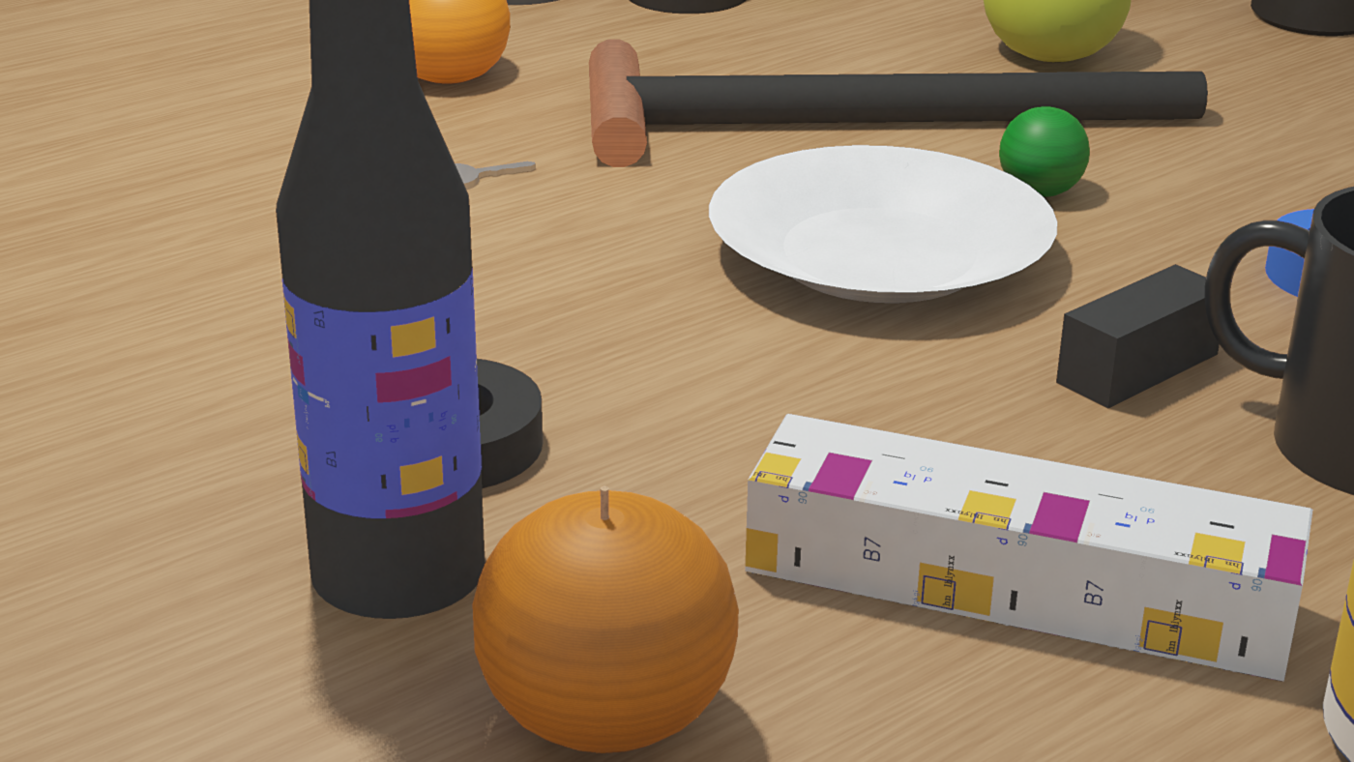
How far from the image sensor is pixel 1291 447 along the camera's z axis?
2.520 feet

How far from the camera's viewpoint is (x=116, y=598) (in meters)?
0.687

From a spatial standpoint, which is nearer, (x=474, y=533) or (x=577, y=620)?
(x=577, y=620)

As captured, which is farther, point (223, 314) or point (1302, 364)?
point (223, 314)

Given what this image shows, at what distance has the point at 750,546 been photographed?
0.697 meters

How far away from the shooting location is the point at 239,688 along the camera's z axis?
645mm

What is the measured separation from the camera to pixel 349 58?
1.958ft

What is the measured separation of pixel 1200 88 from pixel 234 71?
516 millimetres

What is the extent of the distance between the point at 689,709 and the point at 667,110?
1.640ft

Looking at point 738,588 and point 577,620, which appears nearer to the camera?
point 577,620

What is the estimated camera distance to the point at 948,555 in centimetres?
67.2

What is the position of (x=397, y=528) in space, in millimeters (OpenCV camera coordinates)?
(-91, 48, 661)

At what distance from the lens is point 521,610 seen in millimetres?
584

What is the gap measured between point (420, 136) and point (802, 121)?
1.515 feet

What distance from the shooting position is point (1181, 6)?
122.4 centimetres

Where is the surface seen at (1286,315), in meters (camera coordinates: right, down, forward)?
(0.262, -0.028, 0.875)

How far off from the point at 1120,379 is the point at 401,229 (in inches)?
12.70

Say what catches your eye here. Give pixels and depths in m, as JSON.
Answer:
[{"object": "mug", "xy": [1315, 337], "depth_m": 0.743}, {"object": "plate", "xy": [882, 221], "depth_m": 0.944}]
